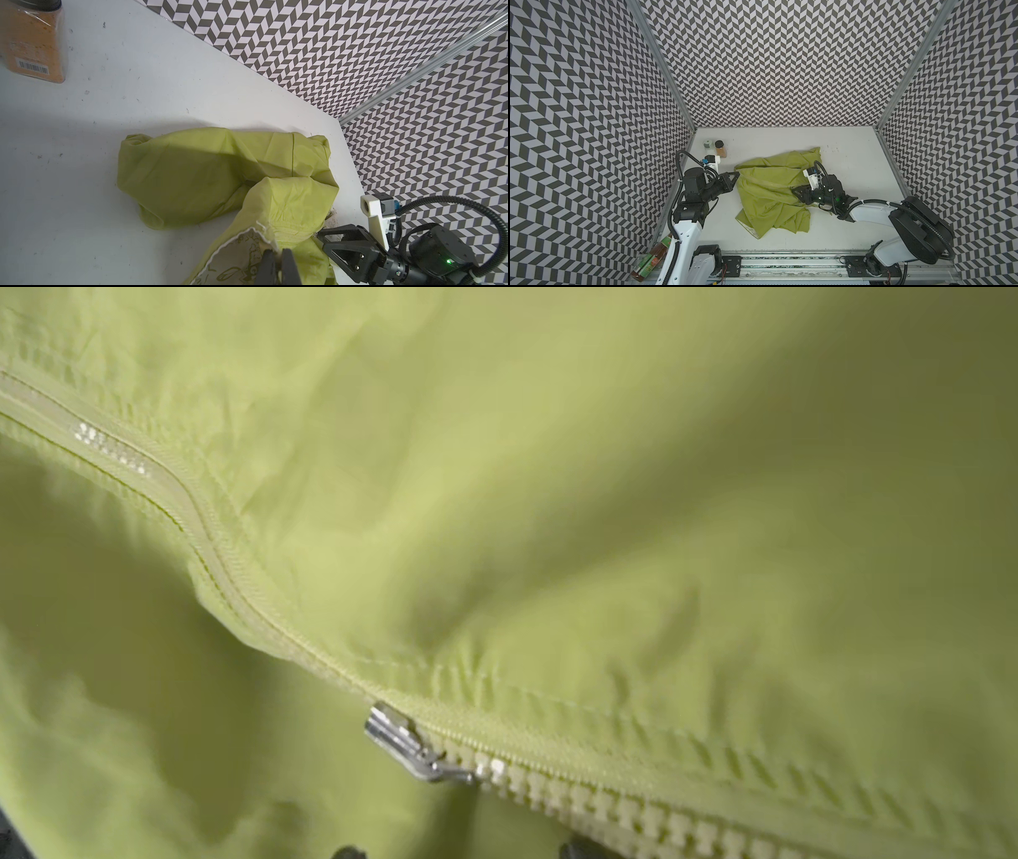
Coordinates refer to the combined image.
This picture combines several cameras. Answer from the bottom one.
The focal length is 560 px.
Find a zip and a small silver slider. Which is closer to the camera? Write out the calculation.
Zip: at (143, 473), depth ≈ 14.9 cm
Small silver slider: at (406, 745), depth ≈ 9.5 cm
Depths: 9.5 < 14.9
Answer: small silver slider
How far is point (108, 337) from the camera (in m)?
0.153
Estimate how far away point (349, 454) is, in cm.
11.1
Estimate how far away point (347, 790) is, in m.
0.117
